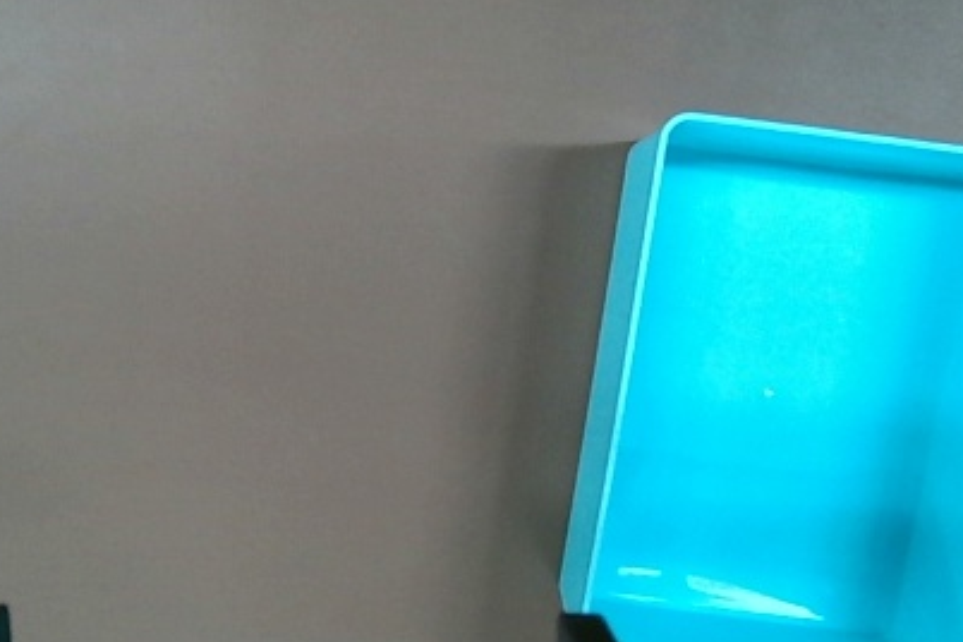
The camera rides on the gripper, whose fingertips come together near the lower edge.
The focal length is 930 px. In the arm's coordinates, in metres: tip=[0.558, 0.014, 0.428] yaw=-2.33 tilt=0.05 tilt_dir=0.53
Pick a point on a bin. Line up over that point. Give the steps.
Bin: at (612, 408)
Spot straight below the gripper: (365, 315)
Error right in the picture ≈ 0.138 m
Error up in the picture ≈ -0.041 m
Picture right, in the arm's axes = (cos(yaw), sin(yaw)) = (cos(-2.33), sin(-2.33)) = (-0.688, -0.725)
Picture up, in the arm's axes = (-sin(yaw), cos(yaw)) = (0.725, -0.688)
Move = error right × picture right + error up × picture up = 0.138 × (-0.688, -0.725) + (-0.041) × (0.725, -0.688) = (-0.125, -0.072) m
Target = tip + move = (0.558, 0.014) + (-0.125, -0.072) = (0.433, -0.058) m
Distance to move = √((-0.125)² + (-0.072)²) = 0.144 m
Lined up before the move (within 0.02 m)? 0.144 ≥ 0.02, so no
